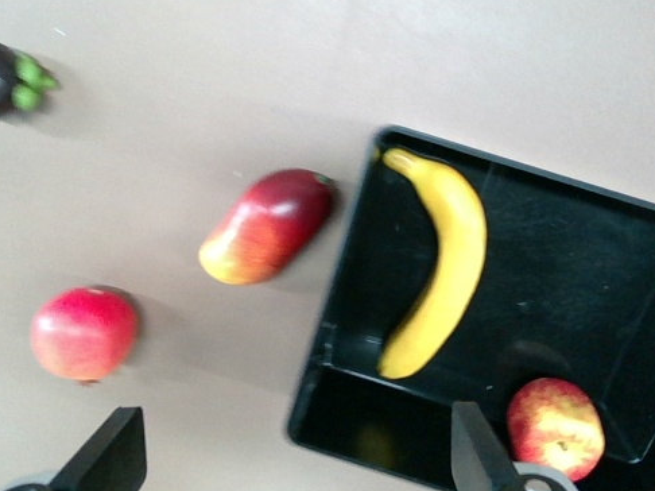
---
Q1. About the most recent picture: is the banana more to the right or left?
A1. right

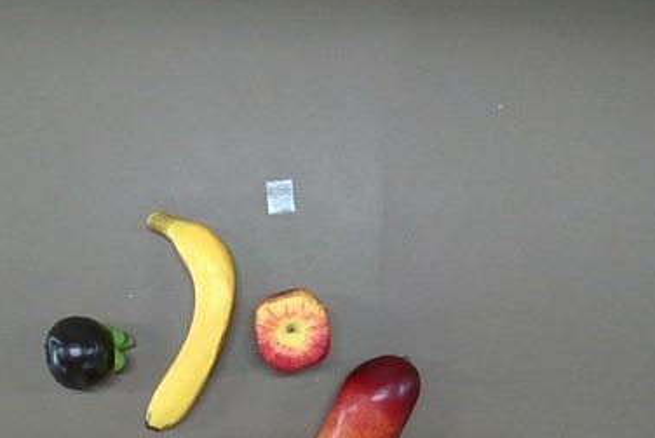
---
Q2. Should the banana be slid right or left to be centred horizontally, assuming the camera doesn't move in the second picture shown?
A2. right

